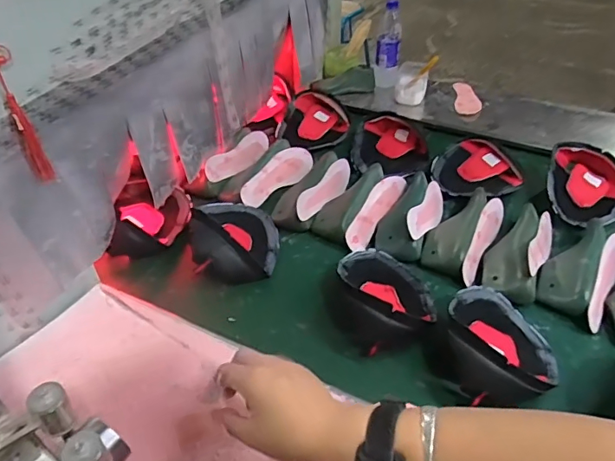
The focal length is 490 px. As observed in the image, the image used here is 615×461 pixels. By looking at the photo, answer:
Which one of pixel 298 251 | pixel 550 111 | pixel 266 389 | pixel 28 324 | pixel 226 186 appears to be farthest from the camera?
pixel 550 111

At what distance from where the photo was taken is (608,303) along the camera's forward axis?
81.4 cm

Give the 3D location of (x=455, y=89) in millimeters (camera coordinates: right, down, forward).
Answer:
(423, -403, 1392)

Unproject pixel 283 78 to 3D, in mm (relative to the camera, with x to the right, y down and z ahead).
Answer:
(-63, -402, 1284)

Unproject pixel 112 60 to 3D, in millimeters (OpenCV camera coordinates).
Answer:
(-286, -249, 710)

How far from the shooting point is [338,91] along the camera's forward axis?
138.4 cm

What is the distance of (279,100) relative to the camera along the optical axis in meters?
1.284

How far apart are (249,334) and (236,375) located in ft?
1.190

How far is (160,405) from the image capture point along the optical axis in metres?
0.638

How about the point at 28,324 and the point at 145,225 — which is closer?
the point at 28,324

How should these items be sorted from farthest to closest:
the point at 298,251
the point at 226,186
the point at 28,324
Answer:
the point at 226,186, the point at 298,251, the point at 28,324

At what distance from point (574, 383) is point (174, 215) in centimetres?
77.4

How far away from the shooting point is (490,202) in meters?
0.951

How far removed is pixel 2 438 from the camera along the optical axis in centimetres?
41.7

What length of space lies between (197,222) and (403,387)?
43.0cm

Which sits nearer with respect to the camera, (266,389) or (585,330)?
(266,389)

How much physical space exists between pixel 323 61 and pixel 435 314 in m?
0.885

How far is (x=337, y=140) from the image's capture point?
124.2 centimetres

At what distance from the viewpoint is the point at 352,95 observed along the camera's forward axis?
1382 mm

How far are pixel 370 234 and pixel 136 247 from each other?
1.461 ft

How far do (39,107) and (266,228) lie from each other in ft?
1.478

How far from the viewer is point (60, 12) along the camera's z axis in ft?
2.060

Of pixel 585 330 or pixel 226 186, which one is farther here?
pixel 226 186
